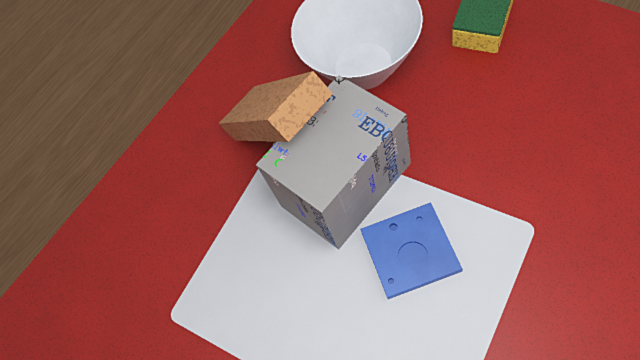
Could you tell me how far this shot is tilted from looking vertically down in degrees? 29
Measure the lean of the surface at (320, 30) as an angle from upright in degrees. 27
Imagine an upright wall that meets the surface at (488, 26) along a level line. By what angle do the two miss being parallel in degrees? 89
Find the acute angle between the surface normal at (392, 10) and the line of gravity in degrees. 63
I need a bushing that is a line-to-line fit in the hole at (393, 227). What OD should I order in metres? 0.009
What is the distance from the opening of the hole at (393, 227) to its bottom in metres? 0.006
